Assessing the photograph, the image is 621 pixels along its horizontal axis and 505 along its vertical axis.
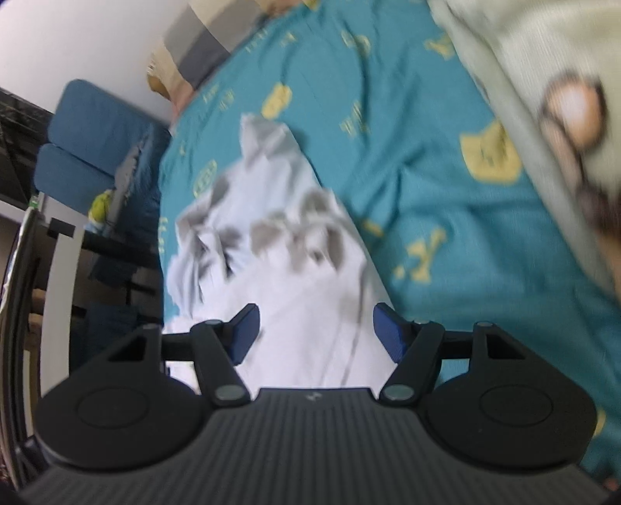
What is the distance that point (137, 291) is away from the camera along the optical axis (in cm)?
156.5

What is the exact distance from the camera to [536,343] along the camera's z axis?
0.15 metres

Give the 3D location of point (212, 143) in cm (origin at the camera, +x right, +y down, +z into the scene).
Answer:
(-22.1, -20.8, 57.5)

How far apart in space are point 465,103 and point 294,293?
0.27 metres

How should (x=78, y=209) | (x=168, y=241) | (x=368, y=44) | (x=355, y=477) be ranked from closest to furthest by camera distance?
(x=355, y=477) < (x=368, y=44) < (x=168, y=241) < (x=78, y=209)

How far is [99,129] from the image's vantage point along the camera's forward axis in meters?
1.03

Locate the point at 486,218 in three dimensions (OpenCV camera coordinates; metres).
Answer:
(0.146, -0.018, 0.214)

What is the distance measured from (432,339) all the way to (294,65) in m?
0.54

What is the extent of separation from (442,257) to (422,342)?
159mm

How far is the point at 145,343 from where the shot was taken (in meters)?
0.07

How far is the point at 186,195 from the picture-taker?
0.57m

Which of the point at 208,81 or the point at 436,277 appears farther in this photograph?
the point at 208,81

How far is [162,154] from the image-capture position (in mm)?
1014

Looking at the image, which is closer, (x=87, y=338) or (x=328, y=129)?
(x=328, y=129)

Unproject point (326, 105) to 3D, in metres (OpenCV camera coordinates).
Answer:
(0.016, -0.189, 0.378)

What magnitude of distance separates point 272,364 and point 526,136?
11.24 inches

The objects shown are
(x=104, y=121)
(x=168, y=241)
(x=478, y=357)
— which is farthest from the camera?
(x=104, y=121)

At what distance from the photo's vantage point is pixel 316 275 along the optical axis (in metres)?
0.25

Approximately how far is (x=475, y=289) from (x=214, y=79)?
864 millimetres

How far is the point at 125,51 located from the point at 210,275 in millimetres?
1214

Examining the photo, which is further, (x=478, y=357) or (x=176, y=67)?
(x=176, y=67)

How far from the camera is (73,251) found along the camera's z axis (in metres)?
0.65

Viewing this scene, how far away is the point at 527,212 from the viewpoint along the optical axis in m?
0.20
